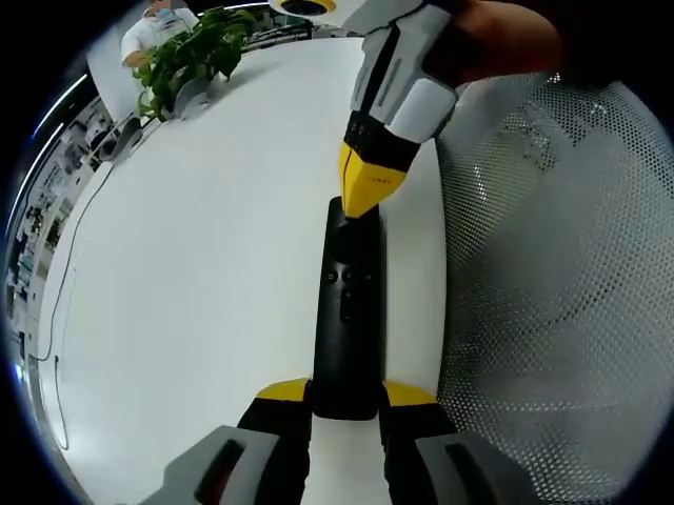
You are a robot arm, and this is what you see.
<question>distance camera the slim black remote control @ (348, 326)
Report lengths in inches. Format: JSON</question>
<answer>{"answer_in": 4.8}</answer>
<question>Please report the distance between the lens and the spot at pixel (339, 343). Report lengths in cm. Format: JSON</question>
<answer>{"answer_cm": 12.0}</answer>
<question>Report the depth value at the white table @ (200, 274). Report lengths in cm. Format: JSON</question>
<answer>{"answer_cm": 15.4}</answer>
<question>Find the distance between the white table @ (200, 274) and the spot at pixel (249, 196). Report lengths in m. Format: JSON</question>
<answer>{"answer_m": 0.083}</answer>
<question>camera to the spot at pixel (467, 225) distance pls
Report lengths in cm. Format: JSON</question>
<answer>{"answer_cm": 15.2}</answer>
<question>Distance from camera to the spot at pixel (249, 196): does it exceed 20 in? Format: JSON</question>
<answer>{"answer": false}</answer>
